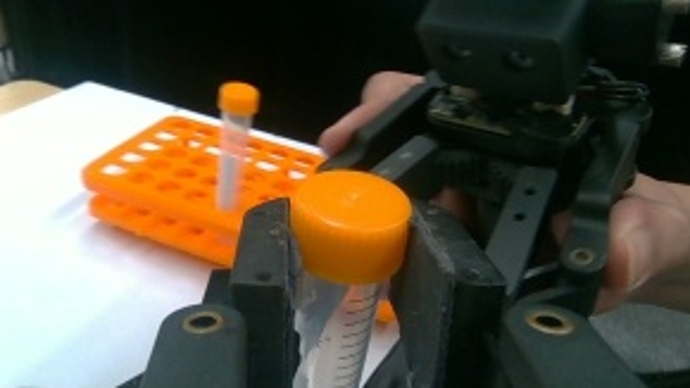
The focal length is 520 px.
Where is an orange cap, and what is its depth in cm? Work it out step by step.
Position in the image: (341, 234)
Edge pixels: (291, 227), (405, 227)
Size in pixels = 405 - 291 = 114 px
Real size ~ 2.0 cm
Depth = focal length * real size / size in pixels = 520 * 2.0 / 114 = 9.1 cm
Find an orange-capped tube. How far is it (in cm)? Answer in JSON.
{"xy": [334, 279], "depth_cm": 9.1}
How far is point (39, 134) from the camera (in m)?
0.495
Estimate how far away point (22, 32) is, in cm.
133.3
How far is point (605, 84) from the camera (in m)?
0.158
